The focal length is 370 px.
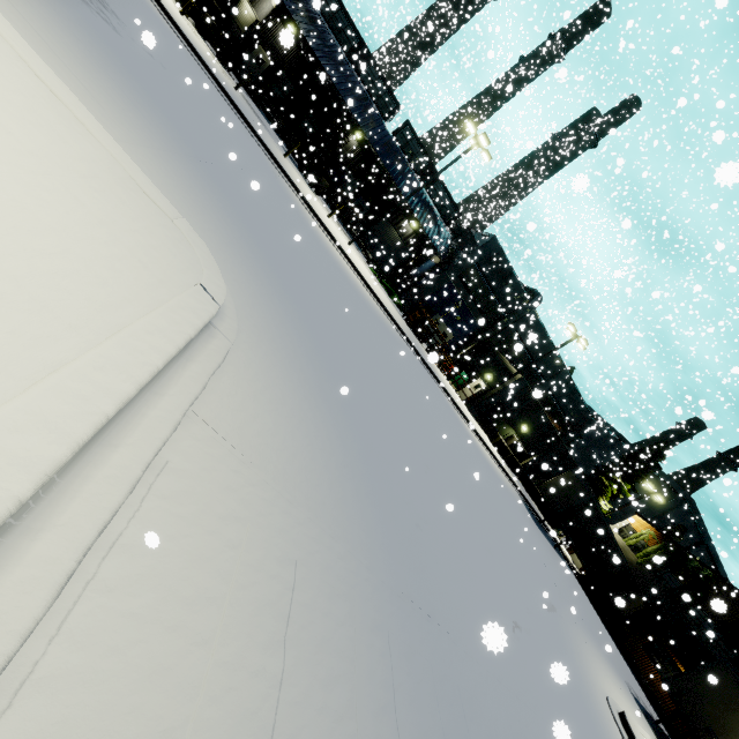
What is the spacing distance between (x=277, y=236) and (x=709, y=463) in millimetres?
71837

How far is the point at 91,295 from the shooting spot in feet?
8.52

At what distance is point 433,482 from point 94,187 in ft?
26.1

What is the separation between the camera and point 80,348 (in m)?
2.26

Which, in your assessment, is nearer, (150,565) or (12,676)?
(12,676)

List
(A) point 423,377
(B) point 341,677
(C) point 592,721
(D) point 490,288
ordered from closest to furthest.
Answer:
(B) point 341,677, (C) point 592,721, (A) point 423,377, (D) point 490,288

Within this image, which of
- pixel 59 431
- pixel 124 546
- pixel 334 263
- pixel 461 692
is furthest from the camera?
pixel 334 263

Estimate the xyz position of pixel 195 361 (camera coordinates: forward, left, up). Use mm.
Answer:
(3486, 1640, 71)

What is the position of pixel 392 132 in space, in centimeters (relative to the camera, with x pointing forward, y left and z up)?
(3688, -225, 2368)

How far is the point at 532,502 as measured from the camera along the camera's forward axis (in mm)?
31812

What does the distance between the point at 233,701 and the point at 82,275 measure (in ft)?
9.52

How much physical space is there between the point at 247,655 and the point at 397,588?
2501mm

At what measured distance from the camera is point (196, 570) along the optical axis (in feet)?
7.78

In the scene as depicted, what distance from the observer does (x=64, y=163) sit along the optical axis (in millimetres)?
3227

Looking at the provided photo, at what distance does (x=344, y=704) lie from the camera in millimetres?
2750

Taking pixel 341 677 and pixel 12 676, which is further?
pixel 341 677

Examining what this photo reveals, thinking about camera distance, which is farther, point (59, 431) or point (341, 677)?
point (341, 677)

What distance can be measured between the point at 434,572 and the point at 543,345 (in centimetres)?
3552

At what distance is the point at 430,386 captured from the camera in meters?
19.5

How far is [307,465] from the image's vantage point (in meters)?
4.29

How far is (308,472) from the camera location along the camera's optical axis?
166 inches

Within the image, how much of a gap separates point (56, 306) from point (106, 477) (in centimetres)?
111

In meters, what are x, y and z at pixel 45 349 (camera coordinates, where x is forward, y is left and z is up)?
(2.07, 1.82, 0.11)
